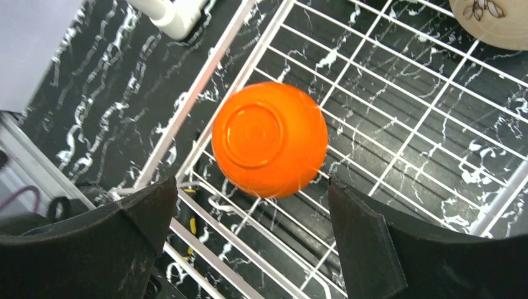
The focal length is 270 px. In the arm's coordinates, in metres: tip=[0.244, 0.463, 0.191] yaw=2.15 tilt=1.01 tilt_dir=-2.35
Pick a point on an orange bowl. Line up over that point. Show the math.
Orange bowl: pixel (270, 134)
Going straight down, the gripper lands at: (286, 182)
Error right in the picture ≈ -0.009 m
Error up in the picture ≈ 0.039 m
Picture right, in the arm's axes = (cos(yaw), sin(yaw)) = (cos(2.15), sin(2.15)) = (-0.547, 0.837)
Picture up, in the arm's axes = (-sin(yaw), cos(yaw)) = (-0.837, -0.547)
Move = error right × picture right + error up × picture up = -0.009 × (-0.547, 0.837) + 0.039 × (-0.837, -0.547) = (-0.028, -0.029) m
Goal = tip + move = (0.244, 0.463) + (-0.028, -0.029) = (0.216, 0.434) m
Distance to move = √((-0.028)² + (-0.029)²) = 0.040 m
Lined up to begin with (within 0.02 m)? 0.040 ≥ 0.02, so no
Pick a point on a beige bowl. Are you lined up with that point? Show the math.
Beige bowl: pixel (494, 20)
Going straight down, the gripper lands at: (286, 182)
Error right in the picture ≈ 0.164 m
Error up in the picture ≈ 0.123 m
Picture right, in the arm's axes = (cos(yaw), sin(yaw)) = (cos(2.15), sin(2.15)) = (-0.547, 0.837)
Picture up, in the arm's axes = (-sin(yaw), cos(yaw)) = (-0.837, -0.547)
Move = error right × picture right + error up × picture up = 0.164 × (-0.547, 0.837) + 0.123 × (-0.837, -0.547) = (-0.193, 0.070) m
Goal = tip + move = (0.244, 0.463) + (-0.193, 0.070) = (0.051, 0.533) m
Distance to move = √((-0.193)² + 0.070²) = 0.205 m
Lined up (within 0.02 m)? 0.205 ≥ 0.02, so no
